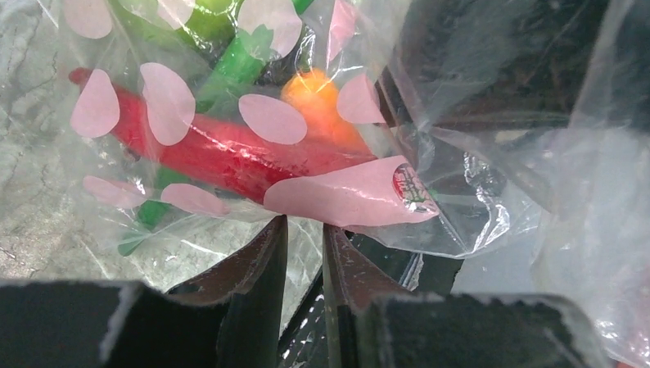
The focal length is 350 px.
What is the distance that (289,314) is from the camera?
23.6 cm

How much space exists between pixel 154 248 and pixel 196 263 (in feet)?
0.083

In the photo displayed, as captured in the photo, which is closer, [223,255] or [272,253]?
[272,253]

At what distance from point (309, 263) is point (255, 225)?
4.8 cm

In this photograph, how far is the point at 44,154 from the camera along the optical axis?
0.170 metres

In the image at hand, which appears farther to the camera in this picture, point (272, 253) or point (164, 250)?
point (164, 250)

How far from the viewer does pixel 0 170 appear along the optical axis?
16.2cm

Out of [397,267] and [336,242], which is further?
[397,267]

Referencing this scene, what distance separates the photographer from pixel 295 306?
23.9 centimetres

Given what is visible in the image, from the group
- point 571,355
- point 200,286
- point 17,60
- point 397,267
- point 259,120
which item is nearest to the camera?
point 571,355

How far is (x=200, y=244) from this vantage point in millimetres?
207

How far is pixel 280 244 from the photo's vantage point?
0.122 m

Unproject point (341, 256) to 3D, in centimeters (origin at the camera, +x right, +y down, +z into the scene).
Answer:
(0.5, 2.0, 9.9)

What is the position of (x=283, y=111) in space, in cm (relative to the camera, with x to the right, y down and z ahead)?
(-1.5, -2.6, 12.6)

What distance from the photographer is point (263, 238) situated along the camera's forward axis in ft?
0.375

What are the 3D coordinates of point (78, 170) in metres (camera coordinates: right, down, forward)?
(-0.125, -0.007, 0.175)

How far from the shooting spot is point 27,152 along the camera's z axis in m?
0.167

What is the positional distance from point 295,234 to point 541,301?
0.688 feet

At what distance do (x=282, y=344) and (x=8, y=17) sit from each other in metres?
0.232

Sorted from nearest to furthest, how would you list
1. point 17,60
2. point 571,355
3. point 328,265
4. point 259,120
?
1. point 571,355
2. point 328,265
3. point 259,120
4. point 17,60

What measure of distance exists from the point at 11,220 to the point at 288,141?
14.5 cm

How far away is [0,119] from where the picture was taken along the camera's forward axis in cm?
16.1

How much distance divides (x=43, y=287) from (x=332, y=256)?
72mm
